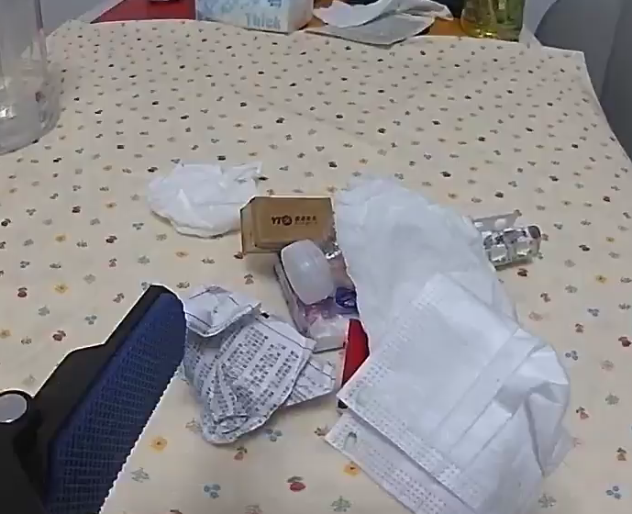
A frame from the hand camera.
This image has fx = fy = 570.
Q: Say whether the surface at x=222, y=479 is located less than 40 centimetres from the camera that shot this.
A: yes
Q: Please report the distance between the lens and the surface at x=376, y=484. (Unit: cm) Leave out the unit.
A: 23.8
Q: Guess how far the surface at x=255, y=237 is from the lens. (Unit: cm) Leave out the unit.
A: 30.1
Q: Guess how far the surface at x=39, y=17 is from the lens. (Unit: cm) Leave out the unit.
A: 42.4
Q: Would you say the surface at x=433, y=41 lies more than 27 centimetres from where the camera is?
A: yes
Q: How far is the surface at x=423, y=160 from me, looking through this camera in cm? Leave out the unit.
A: 44.8
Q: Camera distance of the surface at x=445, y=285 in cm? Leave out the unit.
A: 24.2
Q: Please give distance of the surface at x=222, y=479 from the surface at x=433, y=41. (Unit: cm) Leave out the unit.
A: 58.0
